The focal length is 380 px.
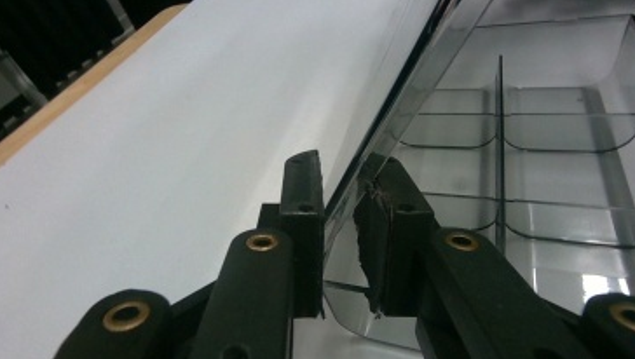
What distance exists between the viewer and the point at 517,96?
24.4 cm

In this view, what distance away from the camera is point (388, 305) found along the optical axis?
8.1 centimetres

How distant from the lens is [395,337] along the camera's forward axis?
0.16 meters

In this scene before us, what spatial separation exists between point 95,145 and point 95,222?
4.08 inches

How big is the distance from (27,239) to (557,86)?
1.218ft

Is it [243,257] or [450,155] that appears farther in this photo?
[450,155]

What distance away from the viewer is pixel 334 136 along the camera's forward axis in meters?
0.26

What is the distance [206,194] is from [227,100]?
0.371 ft

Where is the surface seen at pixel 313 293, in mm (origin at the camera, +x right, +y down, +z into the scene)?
(-1, 24, 79)

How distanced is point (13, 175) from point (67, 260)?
0.15 meters

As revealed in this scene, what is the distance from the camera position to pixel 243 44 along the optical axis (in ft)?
1.32

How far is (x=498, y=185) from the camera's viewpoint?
19.6 cm

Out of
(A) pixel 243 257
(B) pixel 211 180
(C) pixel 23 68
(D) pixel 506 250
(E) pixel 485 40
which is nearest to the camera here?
(A) pixel 243 257

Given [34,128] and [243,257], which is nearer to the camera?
[243,257]

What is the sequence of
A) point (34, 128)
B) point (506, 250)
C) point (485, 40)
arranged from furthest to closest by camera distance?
point (34, 128), point (485, 40), point (506, 250)

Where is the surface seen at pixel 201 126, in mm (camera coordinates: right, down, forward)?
(-96, -44, 308)

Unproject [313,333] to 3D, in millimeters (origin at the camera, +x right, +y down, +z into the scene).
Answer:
(-2, 68, 169)

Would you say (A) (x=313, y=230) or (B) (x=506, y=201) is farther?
(B) (x=506, y=201)

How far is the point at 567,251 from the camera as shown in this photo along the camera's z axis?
16.7 centimetres

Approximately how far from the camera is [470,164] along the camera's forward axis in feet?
0.70

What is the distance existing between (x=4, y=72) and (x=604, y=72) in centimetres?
198.6

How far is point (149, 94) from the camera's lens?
0.37m

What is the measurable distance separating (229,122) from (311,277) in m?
0.24
